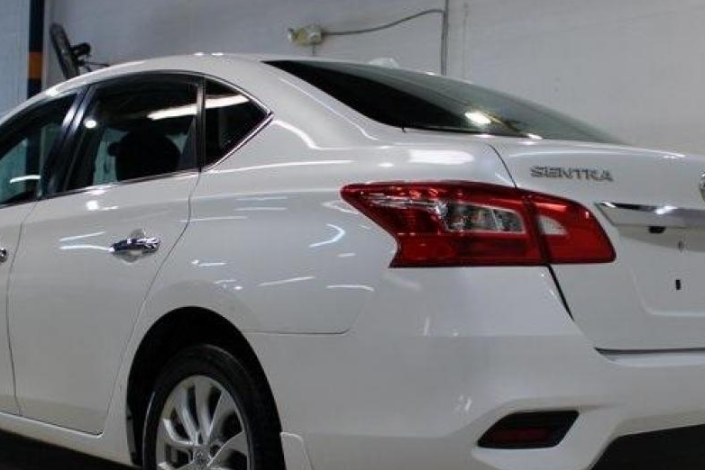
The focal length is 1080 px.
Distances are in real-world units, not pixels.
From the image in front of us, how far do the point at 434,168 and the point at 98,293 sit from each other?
1208mm

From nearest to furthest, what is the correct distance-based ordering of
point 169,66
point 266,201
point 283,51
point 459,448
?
point 459,448, point 266,201, point 169,66, point 283,51

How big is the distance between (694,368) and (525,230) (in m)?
0.52

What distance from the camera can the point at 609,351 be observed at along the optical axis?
227 centimetres

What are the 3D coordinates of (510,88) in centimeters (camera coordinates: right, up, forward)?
(110, 101, 758)

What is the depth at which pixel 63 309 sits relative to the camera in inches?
126

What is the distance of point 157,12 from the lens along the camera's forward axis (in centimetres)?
1120

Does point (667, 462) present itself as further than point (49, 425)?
No

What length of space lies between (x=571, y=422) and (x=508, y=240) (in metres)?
0.40

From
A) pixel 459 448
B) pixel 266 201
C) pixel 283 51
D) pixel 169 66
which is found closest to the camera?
pixel 459 448

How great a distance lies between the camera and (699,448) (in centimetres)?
236

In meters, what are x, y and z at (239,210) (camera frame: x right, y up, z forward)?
(-0.28, 0.06, 2.67)

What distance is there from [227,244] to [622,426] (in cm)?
104

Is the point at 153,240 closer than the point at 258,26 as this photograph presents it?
Yes

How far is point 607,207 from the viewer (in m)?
2.34

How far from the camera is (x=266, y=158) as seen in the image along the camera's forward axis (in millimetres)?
2718

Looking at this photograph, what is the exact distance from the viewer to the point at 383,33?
859 cm

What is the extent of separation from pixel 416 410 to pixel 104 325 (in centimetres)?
117

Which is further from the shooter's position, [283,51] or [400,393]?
[283,51]

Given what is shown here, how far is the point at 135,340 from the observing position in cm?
292

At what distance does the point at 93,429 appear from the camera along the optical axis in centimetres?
310

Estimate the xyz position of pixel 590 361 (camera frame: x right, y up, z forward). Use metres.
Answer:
(0.49, -0.26, 2.21)

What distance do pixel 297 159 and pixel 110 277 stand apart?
738 mm
